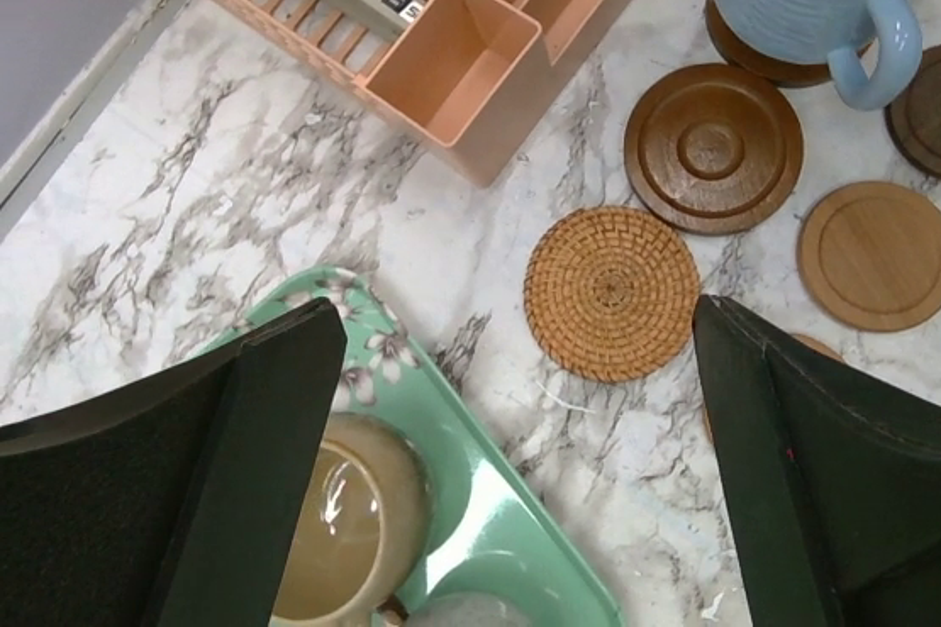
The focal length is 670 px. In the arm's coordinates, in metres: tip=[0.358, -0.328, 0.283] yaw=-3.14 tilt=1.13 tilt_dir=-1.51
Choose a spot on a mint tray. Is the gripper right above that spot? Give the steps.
Mint tray: at (495, 543)
Spot straight below the gripper: (589, 366)
Error right in the picture: about -0.057 m
Error up in the picture: about -0.100 m
Picture right, in the arm's axes = (cos(yaw), sin(yaw)) = (cos(-3.14), sin(-3.14)) = (-1.000, -0.002)
Picture up, in the arm's axes = (-sin(yaw), cos(yaw)) = (0.002, -1.000)
Move = error right * picture right + error up * picture up = -0.057 * (-1.000, -0.002) + (-0.100) * (0.002, -1.000) = (0.057, 0.100) m
Goal = tip + move = (0.358, -0.328) + (0.057, 0.100) = (0.415, -0.228) m
Length of the move = sqrt(0.057^2 + 0.100^2) = 0.115 m
Lined up (within 0.02 m)? 0.115 >= 0.02, so no
